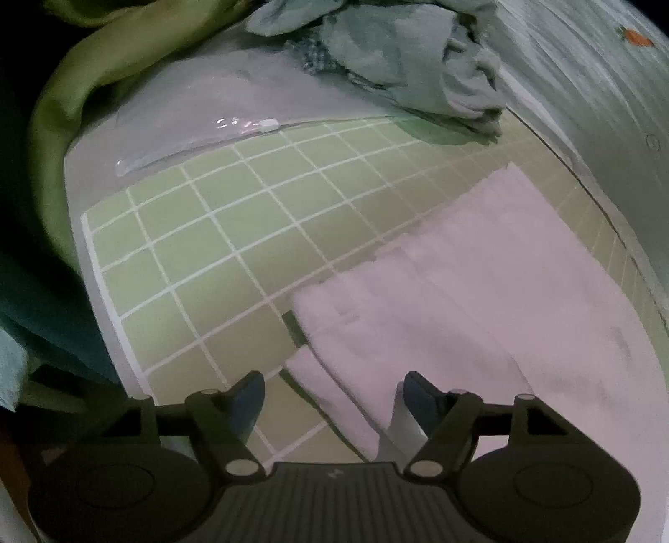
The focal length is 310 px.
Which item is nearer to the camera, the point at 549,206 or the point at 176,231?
the point at 176,231

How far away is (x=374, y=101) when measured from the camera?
29.6 cm

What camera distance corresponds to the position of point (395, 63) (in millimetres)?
245

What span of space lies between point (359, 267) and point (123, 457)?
0.540ft

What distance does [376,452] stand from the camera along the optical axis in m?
0.151

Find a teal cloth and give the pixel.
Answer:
(42, 301)

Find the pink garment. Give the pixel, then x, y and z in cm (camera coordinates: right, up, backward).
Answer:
(480, 301), at (10.6, -0.2, -20.9)

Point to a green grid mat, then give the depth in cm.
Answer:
(218, 233), 18.8 cm

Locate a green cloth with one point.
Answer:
(75, 96)

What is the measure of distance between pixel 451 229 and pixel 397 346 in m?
0.116

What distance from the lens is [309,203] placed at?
21.3 centimetres

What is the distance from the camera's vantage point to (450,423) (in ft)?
0.256

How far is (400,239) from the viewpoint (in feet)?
0.710

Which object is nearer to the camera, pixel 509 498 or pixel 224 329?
pixel 509 498

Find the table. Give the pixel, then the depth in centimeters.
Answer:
(96, 163), 18.8 centimeters

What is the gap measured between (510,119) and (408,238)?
1.314 ft

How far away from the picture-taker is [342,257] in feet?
0.658

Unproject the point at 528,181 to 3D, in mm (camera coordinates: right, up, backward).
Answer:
(242, 146, -314)

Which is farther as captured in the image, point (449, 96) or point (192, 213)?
point (449, 96)

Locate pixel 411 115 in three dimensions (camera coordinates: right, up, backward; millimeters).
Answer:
(88, 208, -303)

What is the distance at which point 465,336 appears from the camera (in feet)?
0.616

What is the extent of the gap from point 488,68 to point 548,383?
0.371m
